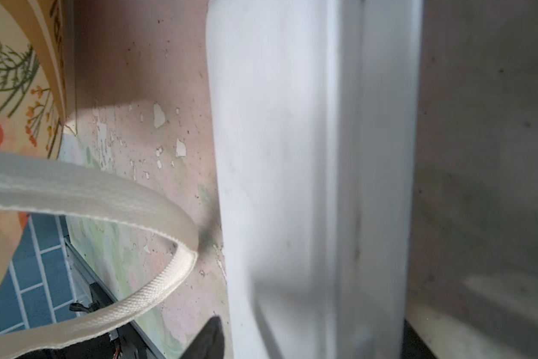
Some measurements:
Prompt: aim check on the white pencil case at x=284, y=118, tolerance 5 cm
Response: No.

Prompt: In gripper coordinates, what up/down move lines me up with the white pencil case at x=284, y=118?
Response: 6.4 cm up.

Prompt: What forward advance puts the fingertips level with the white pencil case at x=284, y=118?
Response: 0.6 cm forward.

